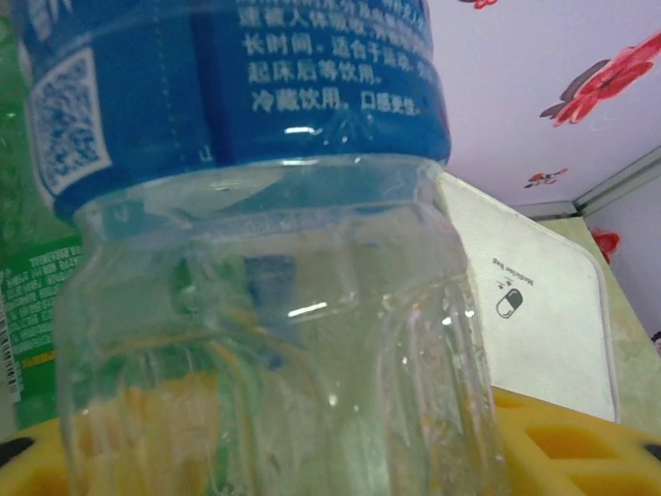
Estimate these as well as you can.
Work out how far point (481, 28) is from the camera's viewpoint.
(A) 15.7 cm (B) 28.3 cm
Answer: (B)
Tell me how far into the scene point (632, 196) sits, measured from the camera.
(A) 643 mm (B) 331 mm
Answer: (A)
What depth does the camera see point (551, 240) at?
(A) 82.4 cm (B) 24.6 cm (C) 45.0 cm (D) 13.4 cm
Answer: (C)
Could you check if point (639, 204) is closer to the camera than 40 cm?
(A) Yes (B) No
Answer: (B)
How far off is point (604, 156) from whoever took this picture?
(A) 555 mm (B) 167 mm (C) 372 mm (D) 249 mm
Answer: (A)
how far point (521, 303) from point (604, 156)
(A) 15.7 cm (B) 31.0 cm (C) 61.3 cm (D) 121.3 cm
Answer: (B)
